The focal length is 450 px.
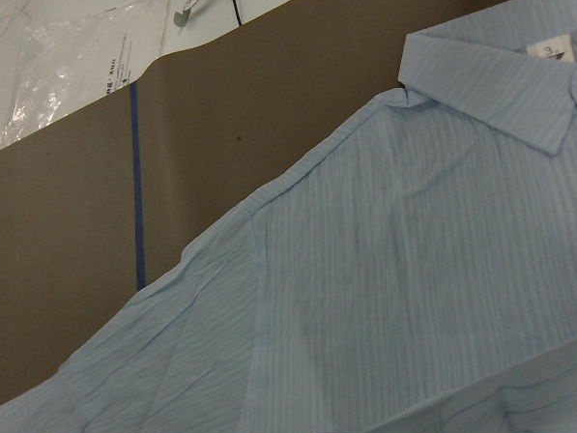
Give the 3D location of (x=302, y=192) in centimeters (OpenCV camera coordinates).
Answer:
(1.2, -1.9, 35.6)

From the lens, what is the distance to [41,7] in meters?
0.812

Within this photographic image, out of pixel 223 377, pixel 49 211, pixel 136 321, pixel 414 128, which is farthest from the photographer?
pixel 49 211

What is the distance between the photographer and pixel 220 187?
396 mm

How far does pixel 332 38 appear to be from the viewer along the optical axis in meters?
0.380

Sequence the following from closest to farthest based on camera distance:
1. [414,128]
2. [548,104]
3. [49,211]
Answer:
1. [548,104]
2. [414,128]
3. [49,211]

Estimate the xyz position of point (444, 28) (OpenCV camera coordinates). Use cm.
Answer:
(11.6, -14.1, 33.4)

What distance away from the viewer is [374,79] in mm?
352

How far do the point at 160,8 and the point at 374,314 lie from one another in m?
0.567

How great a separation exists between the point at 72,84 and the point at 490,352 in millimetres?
701

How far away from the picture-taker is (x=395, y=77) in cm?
34.4

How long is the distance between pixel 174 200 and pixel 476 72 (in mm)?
274

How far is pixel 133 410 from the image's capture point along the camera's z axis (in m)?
0.379

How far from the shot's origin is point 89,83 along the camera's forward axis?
2.266 feet

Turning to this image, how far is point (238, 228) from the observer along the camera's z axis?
37.6cm

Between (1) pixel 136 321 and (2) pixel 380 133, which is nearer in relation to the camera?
(2) pixel 380 133

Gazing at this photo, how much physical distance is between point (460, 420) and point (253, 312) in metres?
0.164

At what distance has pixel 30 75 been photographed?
2.530 ft

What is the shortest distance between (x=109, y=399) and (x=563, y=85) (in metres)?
0.429

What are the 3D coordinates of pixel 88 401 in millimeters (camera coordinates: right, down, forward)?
(-180, 167, 404)

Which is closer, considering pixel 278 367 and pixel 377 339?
pixel 377 339

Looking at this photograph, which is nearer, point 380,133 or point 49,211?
point 380,133

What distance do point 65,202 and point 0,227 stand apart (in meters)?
0.112
